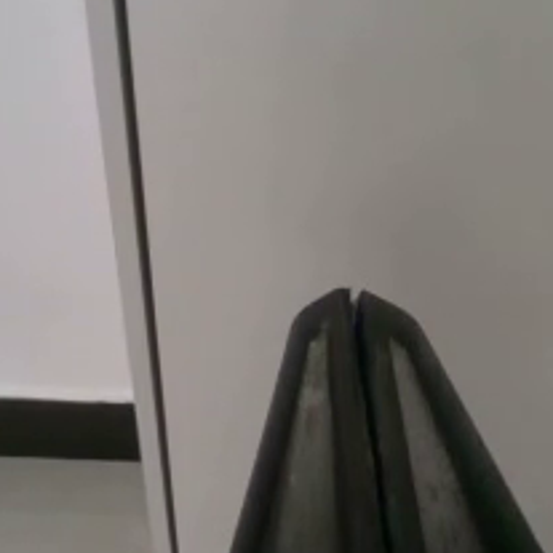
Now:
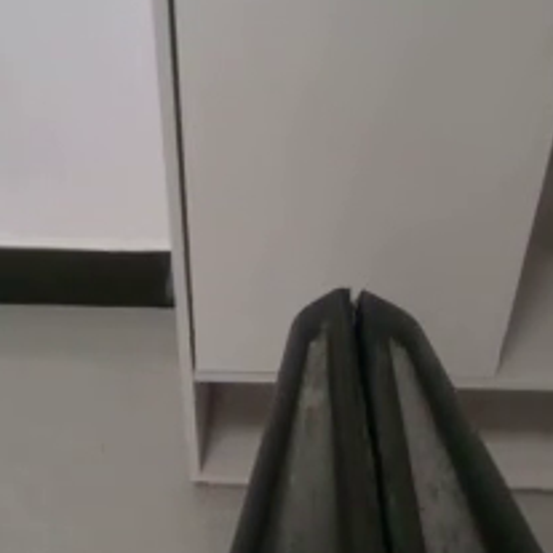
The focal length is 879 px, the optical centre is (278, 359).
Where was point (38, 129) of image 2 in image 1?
out of view
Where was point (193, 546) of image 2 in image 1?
out of view
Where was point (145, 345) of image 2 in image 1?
[123, 524]
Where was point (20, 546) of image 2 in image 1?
out of view
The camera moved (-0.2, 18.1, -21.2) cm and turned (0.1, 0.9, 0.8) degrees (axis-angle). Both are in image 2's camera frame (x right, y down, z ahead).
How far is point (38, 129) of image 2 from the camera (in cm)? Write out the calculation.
Same point in image 1: out of view, so can't triangulate
Depth: about 97.5 cm
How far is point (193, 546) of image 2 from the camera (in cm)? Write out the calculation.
Same point in image 1: out of view, so can't triangulate
Depth: about 86.6 cm
